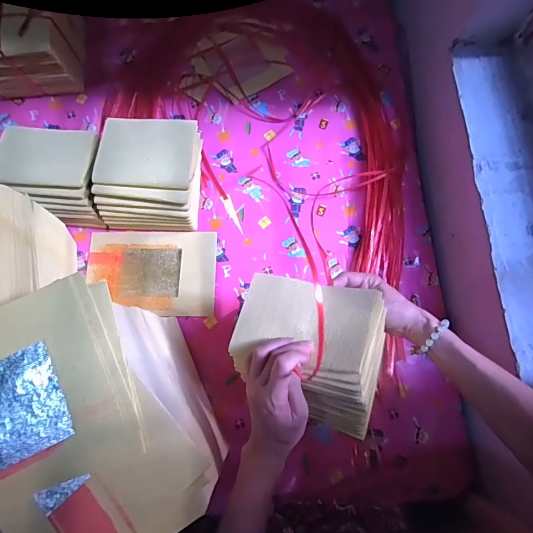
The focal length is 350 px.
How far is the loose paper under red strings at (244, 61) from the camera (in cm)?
70.6
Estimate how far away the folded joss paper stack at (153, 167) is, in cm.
60.9
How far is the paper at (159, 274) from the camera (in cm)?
62.3
